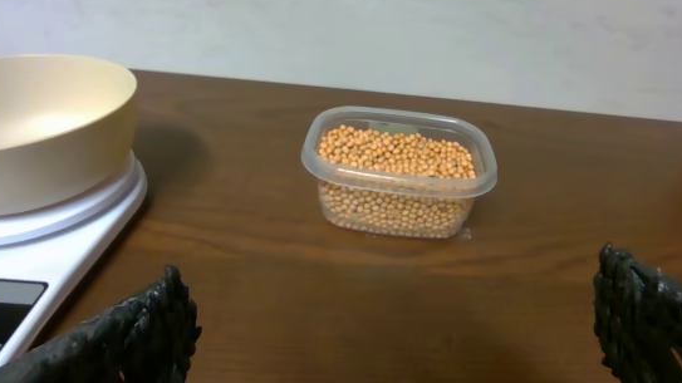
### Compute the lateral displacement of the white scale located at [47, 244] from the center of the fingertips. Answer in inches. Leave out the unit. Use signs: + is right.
-9.0

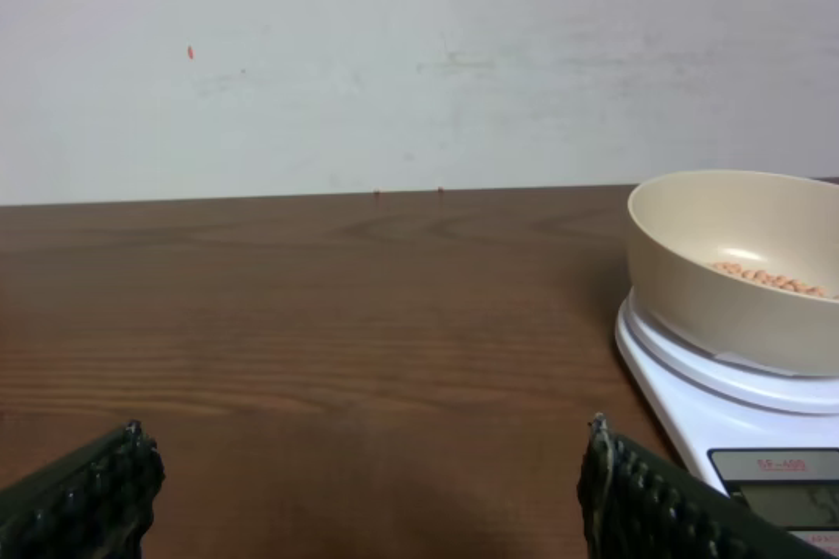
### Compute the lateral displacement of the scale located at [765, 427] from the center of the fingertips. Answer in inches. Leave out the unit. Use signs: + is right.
8.1

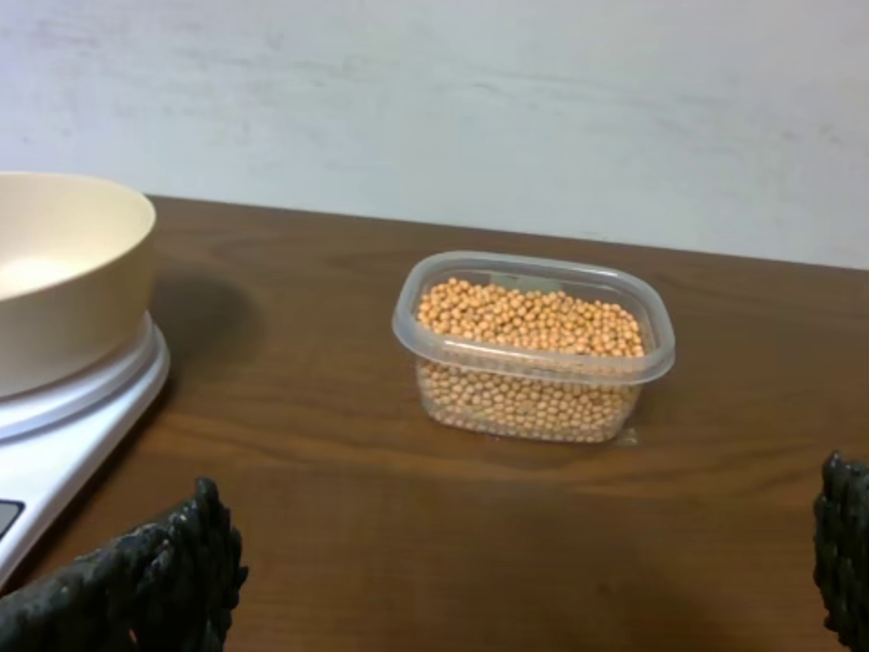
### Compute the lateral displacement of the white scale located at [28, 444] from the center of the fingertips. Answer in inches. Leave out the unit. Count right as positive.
-9.0

